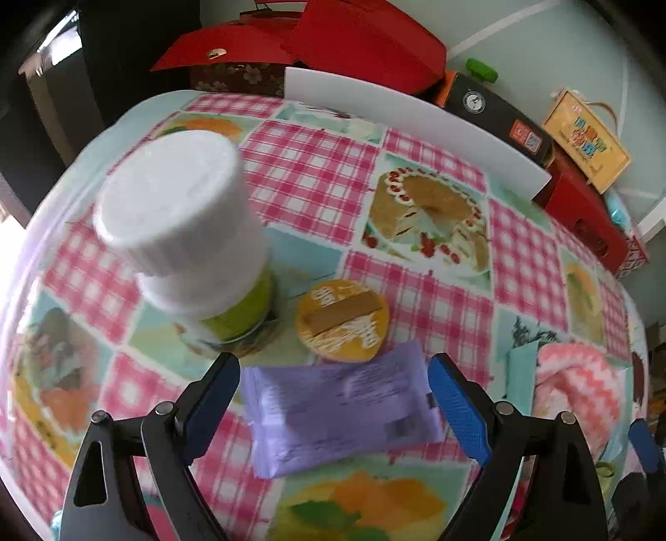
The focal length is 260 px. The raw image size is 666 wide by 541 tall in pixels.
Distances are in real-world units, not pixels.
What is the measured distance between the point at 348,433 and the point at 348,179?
186mm

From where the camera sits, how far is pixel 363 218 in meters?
0.19

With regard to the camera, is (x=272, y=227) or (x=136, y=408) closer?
(x=136, y=408)

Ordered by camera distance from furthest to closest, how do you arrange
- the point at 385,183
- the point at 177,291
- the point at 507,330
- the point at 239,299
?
the point at 385,183 → the point at 507,330 → the point at 239,299 → the point at 177,291

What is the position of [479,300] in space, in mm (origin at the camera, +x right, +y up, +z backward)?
(115, -11, -175)

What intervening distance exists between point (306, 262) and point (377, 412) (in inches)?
4.04

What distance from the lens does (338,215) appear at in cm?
18.6

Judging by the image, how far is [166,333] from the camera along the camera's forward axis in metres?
0.13

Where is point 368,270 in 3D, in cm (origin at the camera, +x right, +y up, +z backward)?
(2.5, 1.1, -17.2)

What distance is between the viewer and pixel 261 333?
146mm

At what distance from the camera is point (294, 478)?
0.11m

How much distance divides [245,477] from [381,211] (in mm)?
207

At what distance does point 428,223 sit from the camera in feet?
0.65

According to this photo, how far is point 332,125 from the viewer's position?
0.759 feet

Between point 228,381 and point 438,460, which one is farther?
point 438,460

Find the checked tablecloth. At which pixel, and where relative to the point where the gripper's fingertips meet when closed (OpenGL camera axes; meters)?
(312, 175), offset (-0.016, 0.127, -0.068)

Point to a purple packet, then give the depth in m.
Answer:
[341, 412], 0.120 m

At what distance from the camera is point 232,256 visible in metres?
0.08

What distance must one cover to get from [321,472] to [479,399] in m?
0.10
